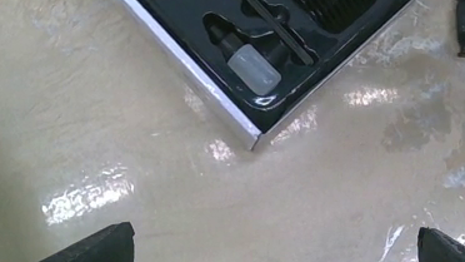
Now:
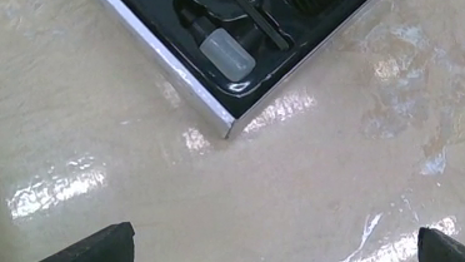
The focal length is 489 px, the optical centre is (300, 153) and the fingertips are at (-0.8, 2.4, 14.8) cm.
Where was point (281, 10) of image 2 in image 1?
[306, 27]
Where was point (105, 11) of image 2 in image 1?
[138, 28]
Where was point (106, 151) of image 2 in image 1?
[137, 161]
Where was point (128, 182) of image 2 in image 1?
[157, 192]
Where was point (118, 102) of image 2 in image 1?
[150, 115]
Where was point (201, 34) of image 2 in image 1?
[229, 50]
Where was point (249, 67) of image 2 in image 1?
[275, 81]
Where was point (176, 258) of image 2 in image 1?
out of view
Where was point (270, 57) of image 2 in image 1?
[295, 71]
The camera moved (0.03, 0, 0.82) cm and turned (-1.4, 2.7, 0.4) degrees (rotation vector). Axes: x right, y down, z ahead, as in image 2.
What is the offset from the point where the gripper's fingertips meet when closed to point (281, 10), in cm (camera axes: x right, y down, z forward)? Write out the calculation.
In image 1: (306, 27)
Lens distortion: small
Corrected for the turn = (306, 27) rotated by (1.4, -2.7, -0.4) degrees = (282, 14)
Disparity in y = 14 - 10 = 4 px, too small to triangulate
Estimated depth ≈ 30.2 cm
Right of the camera = (x - centre x) × depth / focal length = (281 - 300) × 30.2 / 489 = -1.2 cm
Down from the camera = (y - centre y) × depth / focal length = (10 - 153) × 30.2 / 489 = -8.8 cm
Offset = (right, down, depth) - fingertips = (-1.2, -8.8, 30.2) - (-0.8, 2.4, 14.8) = (-0.4, -11.2, 15.4) cm
Between the fingers? no
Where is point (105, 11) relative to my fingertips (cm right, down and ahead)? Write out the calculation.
In image 1: (138, 28)
Lens distortion: small
Corrected for the turn = (138, 28) rotated by (1.4, -2.7, -0.4) degrees = (110, 14)
Disparity in x = 110 - 105 = 5 px, too small to triangulate
Estimated depth ≈ 33.0 cm
Right of the camera = (x - centre x) × depth / focal length = (105 - 300) × 33.0 / 489 = -13.2 cm
Down from the camera = (y - centre y) × depth / focal length = (11 - 153) × 33.0 / 489 = -9.6 cm
Offset = (right, down, depth) - fingertips = (-13.2, -9.6, 33.0) - (-0.8, 2.4, 14.8) = (-12.4, -12.0, 18.2) cm
Between the fingers? no
